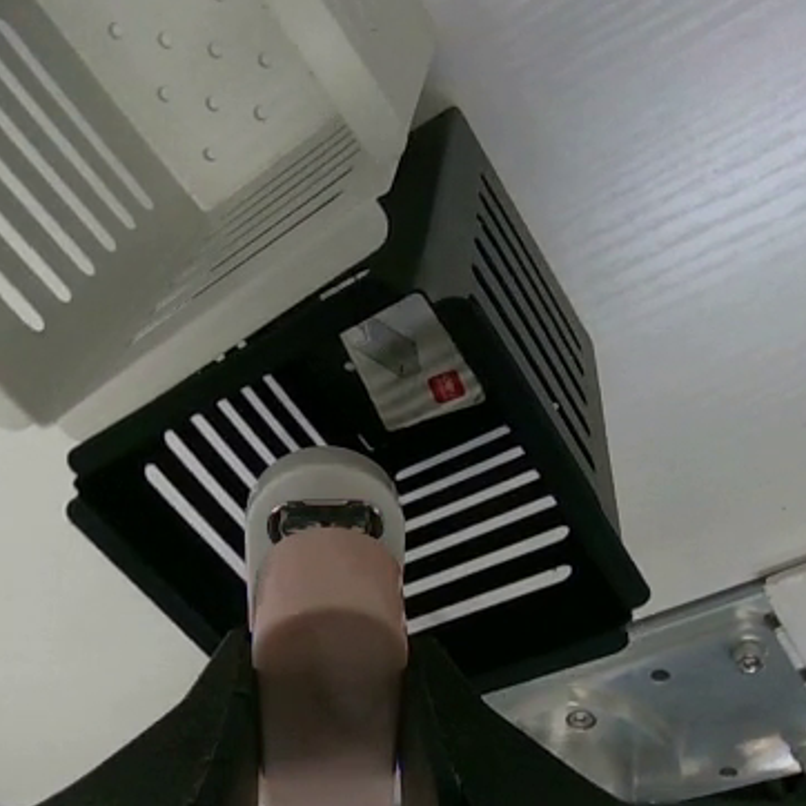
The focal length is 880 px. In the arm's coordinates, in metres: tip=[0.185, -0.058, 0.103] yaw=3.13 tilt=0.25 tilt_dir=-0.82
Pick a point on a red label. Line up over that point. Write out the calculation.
Red label: pixel (446, 386)
Spot straight below the gripper: (333, 645)
Offset right in the image ≈ 0.011 m
Offset up in the image ≈ -0.008 m (as if seen from straight overhead; perspective puts the point's pixel above the landing spot)
Image right, in the arm's axes = (cos(yaw), sin(yaw)) = (cos(3.13), sin(3.13)) = (-1.000, 0.012)
Image up, in the arm's axes = (-sin(yaw), cos(yaw)) = (-0.012, -1.000)
Move = offset right × image right + offset up × image up = 0.011 × (-1.000, 0.012) + (-0.008) × (-0.012, -1.000) = (-0.011, 0.008) m
Target = tip + move = (0.185, -0.058) + (-0.011, 0.008) = (0.174, -0.050) m
Distance to move = √((-0.011)² + 0.008²) = 0.014 m
Already lined up (within 0.02 m)? 0.014 < 0.02, so yes
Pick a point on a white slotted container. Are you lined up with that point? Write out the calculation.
White slotted container: pixel (79, 174)
Spot straight below the gripper: (333, 645)
Offset right in the image ≈ -0.073 m
Offset up in the image ≈ 0.049 m
Image right, in the arm's axes = (cos(yaw), sin(yaw)) = (cos(3.13), sin(3.13)) = (-1.000, 0.012)
Image up, in the arm's axes = (-sin(yaw), cos(yaw)) = (-0.012, -1.000)
Move = offset right × image right + offset up × image up = -0.073 × (-1.000, 0.012) + 0.049 × (-0.012, -1.000) = (0.072, -0.050) m
Target = tip + move = (0.185, -0.058) + (0.072, -0.050) = (0.257, -0.108) m
Distance to move = √(0.072² + (-0.050)²) = 0.088 m
Lined up (within 0.02 m)? 0.088 ≥ 0.02, so no
